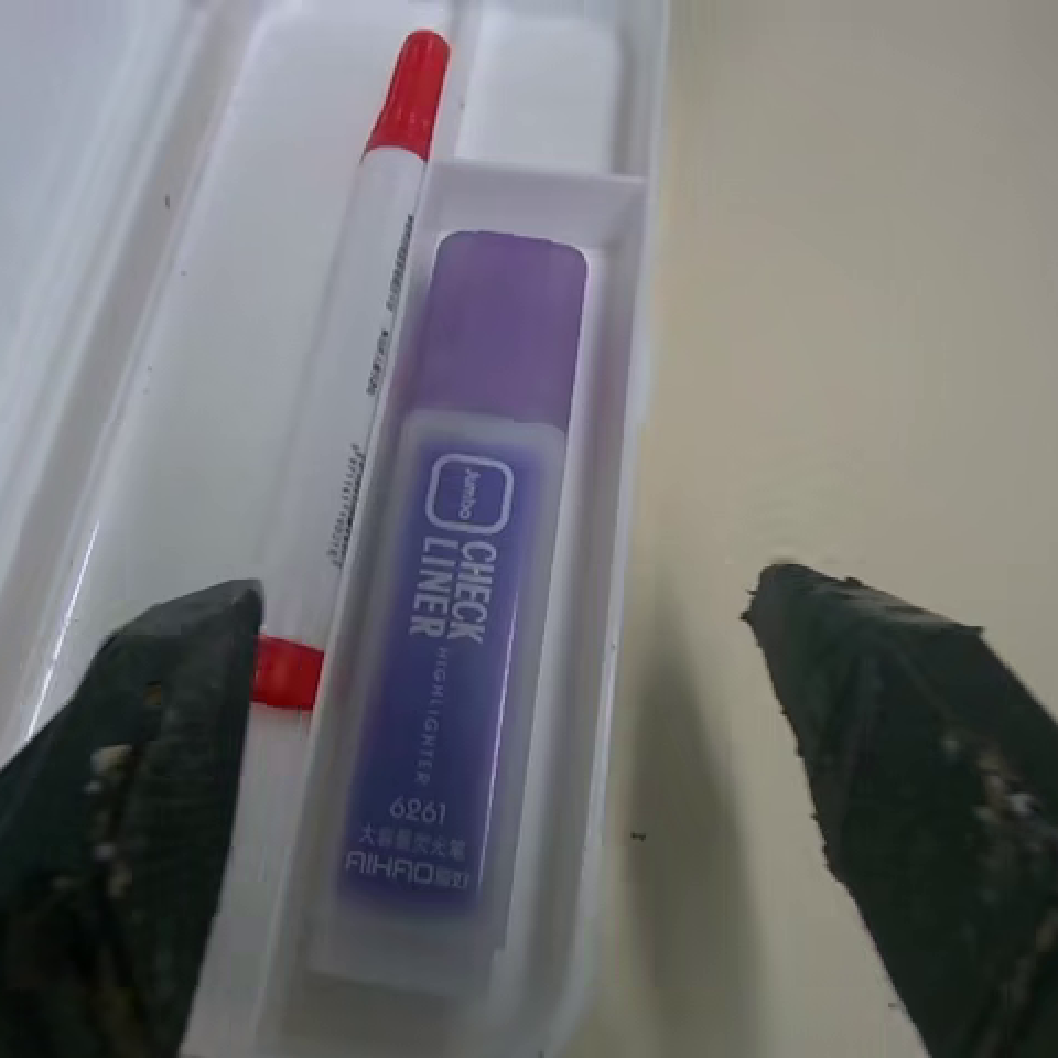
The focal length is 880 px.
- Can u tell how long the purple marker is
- Roughly 11.0 centimetres
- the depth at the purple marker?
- Roughly 11.8 centimetres
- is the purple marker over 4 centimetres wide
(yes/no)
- No
